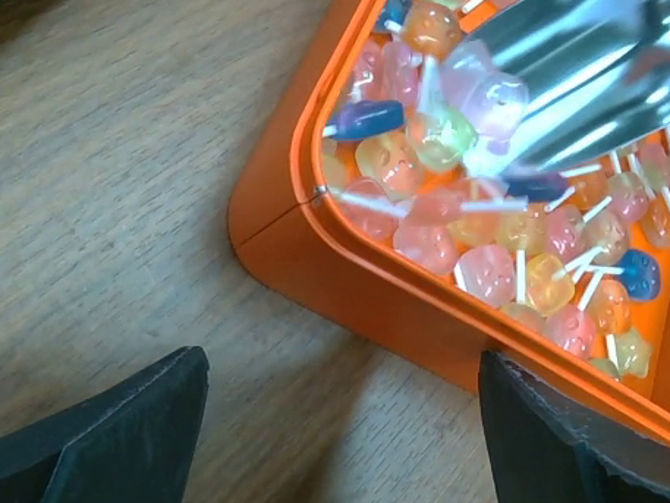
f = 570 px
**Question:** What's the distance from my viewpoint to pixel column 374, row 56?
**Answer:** 0.186 m

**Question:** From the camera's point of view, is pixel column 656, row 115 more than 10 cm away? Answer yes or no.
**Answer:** yes

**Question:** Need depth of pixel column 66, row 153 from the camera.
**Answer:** 0.151 m

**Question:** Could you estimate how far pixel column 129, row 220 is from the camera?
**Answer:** 0.154 m

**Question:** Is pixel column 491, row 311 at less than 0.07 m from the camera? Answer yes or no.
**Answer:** no

